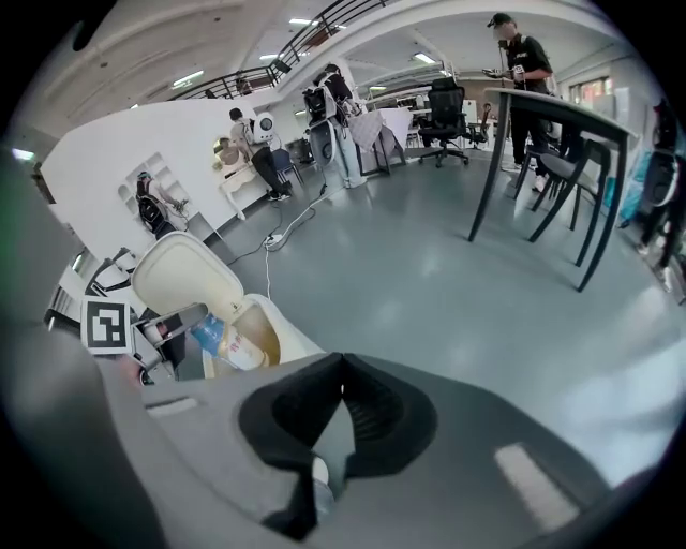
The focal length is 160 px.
Prompt: Is it the case that the surface at (x=404, y=345) is closer to the camera than the surface at (x=344, y=337)? Return JSON.
Response: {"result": true}

Prompt: Please determine how far apart the surface at (x=362, y=237) and the surface at (x=404, y=345) are. Measure in mm. No need to be exact. Return JSON.
Response: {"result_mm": 735}

Prompt: Work out how far the surface at (x=337, y=256) is from the camera's viewpoint. Measure in mm. No need to be exact. Return JSON.
Response: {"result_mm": 1010}

Prompt: How far away from the viewer does the surface at (x=362, y=237) sit in mm? No need to be exact. Return JSON.
Response: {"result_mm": 1068}

Prompt: Need depth of the surface at (x=204, y=195) from the camera. Measure in mm. No need to be exact. Return JSON.
Response: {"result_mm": 2149}

Prompt: Estimate the distance from the camera to the surface at (x=240, y=220). Measure in mm. No need to be exact. Return JSON.
Response: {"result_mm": 2633}

Prompt: What's the z-distance of the surface at (x=458, y=310) from the camera in mm? No need to be exact. Return JSON.
Response: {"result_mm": 557}

